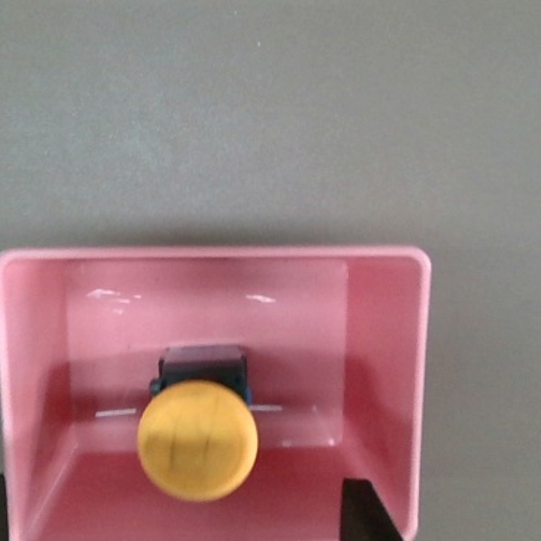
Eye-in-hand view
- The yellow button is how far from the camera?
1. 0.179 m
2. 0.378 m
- 1
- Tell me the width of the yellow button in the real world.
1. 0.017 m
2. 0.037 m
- 2
